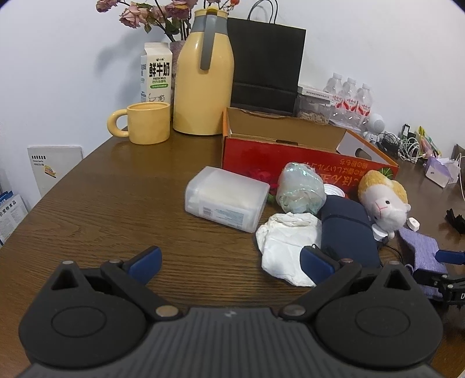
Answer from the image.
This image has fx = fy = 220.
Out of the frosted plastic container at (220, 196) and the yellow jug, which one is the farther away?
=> The yellow jug.
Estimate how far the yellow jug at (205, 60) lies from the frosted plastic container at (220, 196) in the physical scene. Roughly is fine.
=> Around 31 centimeters.
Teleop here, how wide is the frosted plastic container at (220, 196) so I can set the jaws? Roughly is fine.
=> Around 8 centimeters.
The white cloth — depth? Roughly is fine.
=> Around 21 centimeters.
